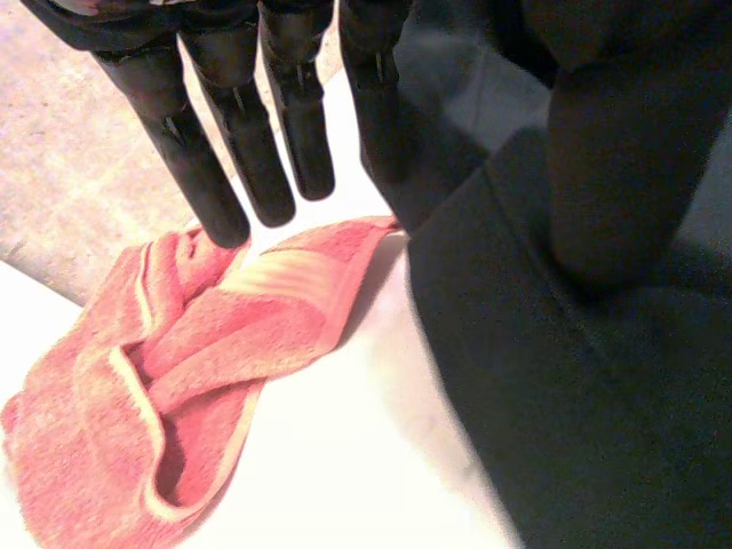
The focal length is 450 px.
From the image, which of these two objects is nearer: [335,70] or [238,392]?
[238,392]

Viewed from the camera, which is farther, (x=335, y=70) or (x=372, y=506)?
(x=335, y=70)

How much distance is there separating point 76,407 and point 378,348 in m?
0.197

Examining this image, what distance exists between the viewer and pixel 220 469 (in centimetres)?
23.5

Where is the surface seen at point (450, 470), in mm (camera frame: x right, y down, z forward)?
(30, 70, 163)

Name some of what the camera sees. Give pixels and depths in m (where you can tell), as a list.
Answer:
- orange towel (173,379): 0.263 m
- dark garment (595,400)

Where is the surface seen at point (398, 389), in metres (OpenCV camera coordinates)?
(0.014, 0.048, 0.195)

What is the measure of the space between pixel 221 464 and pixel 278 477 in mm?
44

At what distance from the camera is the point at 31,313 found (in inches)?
21.51

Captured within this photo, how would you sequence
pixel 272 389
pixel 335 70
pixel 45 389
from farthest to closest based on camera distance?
pixel 335 70, pixel 45 389, pixel 272 389

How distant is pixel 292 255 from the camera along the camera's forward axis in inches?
9.99

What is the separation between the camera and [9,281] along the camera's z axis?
0.560 metres

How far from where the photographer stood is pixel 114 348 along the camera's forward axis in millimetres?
287

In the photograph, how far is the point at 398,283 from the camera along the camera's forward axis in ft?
0.775

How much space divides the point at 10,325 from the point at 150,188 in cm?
23.9

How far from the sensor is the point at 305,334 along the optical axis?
242 millimetres

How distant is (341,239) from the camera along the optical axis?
0.243 m

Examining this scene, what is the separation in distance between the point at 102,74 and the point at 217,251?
35.3 centimetres
